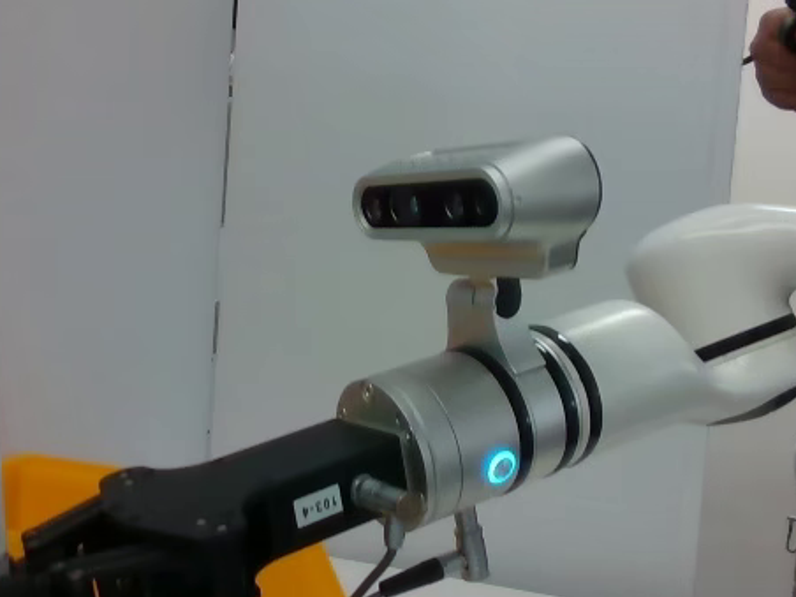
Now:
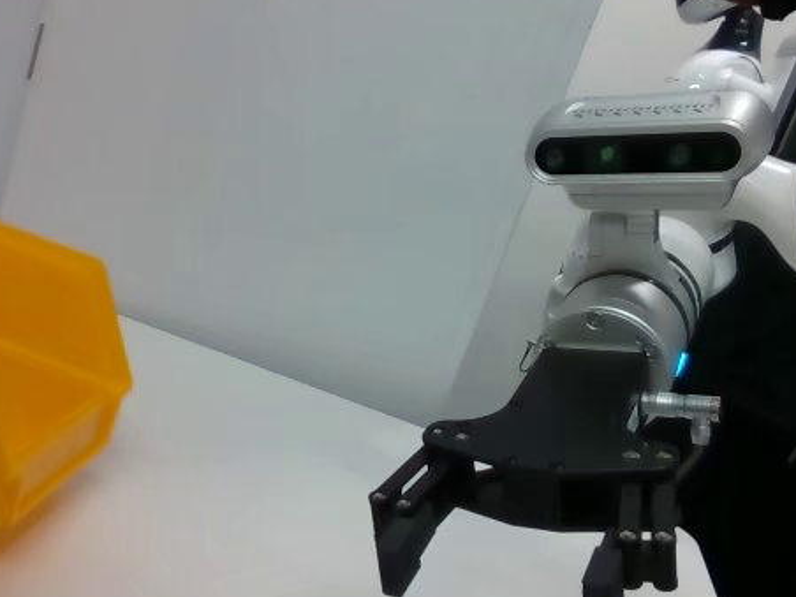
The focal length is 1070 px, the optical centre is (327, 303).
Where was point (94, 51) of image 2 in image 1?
[268, 315]
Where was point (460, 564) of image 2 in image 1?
out of view
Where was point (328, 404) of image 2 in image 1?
out of view
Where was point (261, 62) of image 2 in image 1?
[420, 287]
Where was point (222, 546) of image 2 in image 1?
out of view
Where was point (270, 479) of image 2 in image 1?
out of view
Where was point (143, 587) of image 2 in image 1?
out of view
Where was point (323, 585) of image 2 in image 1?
out of view
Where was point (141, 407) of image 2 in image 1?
out of view
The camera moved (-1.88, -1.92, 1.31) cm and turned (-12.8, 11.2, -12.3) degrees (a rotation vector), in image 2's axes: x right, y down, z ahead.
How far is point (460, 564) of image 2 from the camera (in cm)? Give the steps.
Same point in image 1: out of view, so can't triangulate
Estimated depth ≈ 63.7 cm
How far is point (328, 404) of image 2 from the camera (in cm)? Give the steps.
Same point in image 1: out of view, so can't triangulate
Estimated depth ≈ 82.8 cm
